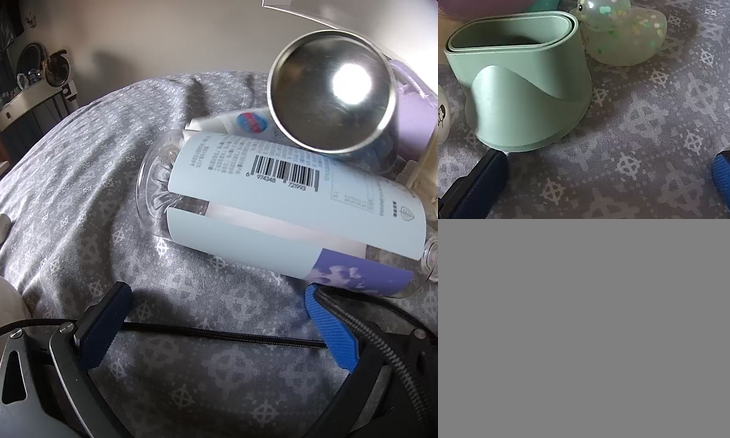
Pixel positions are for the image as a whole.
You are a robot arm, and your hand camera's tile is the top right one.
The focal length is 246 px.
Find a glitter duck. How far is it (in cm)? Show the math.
Location: (619, 29)
Opposite edges: (578, 3), (655, 54)
Span in pixels = √((655 - 578)² + (54 - 3)²) = 92 px
True span ≈ 5.3 cm
Depth = focal length · true span / span in pixels = 246 · 5.3 / 92 = 14.2 cm
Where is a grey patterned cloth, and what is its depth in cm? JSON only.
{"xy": [687, 130], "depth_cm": 12.2}
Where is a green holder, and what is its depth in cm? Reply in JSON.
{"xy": [527, 85], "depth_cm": 10.4}
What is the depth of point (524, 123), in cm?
10.4
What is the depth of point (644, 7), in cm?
18.3
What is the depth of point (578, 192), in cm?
10.1
